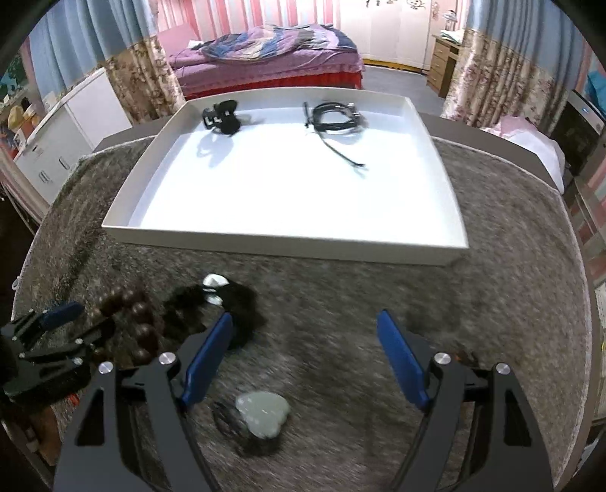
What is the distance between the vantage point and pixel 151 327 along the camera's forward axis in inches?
5.96

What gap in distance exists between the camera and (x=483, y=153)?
0.813 ft

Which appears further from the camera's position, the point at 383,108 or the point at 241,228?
the point at 383,108

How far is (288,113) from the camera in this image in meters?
0.285

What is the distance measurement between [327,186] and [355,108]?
0.449 feet

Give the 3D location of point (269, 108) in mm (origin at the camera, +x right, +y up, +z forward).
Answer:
(-50, 206, 296)

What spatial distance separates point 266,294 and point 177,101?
153.7 centimetres

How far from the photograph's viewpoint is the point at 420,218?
0.643ft

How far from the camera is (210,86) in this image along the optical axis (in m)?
1.607

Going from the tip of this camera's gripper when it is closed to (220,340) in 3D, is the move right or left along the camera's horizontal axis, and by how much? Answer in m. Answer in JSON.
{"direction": "left", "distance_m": 0.039}

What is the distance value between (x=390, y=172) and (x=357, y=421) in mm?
227

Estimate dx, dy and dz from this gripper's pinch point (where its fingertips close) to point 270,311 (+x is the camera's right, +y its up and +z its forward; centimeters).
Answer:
(-2.5, -0.9, 3.6)

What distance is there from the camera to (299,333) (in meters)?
0.156

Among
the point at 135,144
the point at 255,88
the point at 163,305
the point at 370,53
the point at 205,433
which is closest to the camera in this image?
the point at 205,433

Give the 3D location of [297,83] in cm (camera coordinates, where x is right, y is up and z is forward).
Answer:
(-5.3, 142.1, 163.2)

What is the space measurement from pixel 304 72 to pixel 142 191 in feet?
6.316

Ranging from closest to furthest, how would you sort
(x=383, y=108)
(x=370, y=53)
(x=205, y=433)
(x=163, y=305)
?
(x=205, y=433)
(x=163, y=305)
(x=383, y=108)
(x=370, y=53)

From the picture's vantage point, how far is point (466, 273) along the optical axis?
168 millimetres

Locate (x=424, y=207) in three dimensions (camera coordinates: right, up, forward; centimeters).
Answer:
(11.7, 4.0, 20.1)

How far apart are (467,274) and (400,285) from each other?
0.231 feet

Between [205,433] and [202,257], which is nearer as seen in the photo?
[205,433]

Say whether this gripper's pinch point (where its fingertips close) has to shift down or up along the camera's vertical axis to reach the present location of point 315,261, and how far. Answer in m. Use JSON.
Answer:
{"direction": "up", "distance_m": 0.026}

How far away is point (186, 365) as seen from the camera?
70 mm

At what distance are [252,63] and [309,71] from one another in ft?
1.596

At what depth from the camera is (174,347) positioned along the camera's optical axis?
0.497ft

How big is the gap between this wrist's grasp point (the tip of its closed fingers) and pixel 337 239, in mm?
52
